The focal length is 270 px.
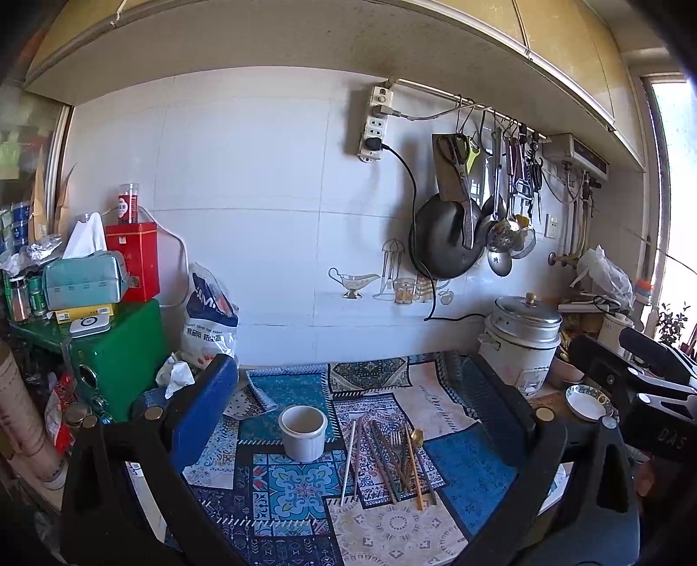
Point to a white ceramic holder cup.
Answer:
(302, 433)

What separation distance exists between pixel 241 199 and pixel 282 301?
0.274m

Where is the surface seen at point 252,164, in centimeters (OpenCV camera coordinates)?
(-22.9, -27.4, 56.2)

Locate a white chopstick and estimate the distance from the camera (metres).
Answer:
(348,460), 0.450 metres

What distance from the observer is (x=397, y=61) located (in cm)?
45.4

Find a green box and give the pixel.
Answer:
(121,352)

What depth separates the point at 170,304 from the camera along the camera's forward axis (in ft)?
1.965

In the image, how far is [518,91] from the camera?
438 millimetres

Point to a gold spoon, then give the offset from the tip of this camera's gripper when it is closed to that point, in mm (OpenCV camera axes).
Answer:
(414,439), offset (147, 322, 382)

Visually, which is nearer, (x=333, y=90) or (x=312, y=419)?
(x=312, y=419)

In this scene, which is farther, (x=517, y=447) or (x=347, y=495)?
(x=347, y=495)

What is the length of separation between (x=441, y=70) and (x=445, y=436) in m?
0.861

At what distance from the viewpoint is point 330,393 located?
0.677 metres

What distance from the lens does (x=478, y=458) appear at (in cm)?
44.3

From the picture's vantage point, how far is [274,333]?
67.8cm

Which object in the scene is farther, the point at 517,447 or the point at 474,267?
the point at 474,267

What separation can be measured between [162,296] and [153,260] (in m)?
0.105

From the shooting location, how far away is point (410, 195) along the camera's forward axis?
652 mm

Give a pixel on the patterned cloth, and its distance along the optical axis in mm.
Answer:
(471, 470), 413 mm

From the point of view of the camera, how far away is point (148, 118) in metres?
0.460

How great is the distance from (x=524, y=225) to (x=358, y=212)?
480mm

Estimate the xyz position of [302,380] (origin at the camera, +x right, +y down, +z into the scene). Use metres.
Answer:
(-0.131, 0.280, 0.704)
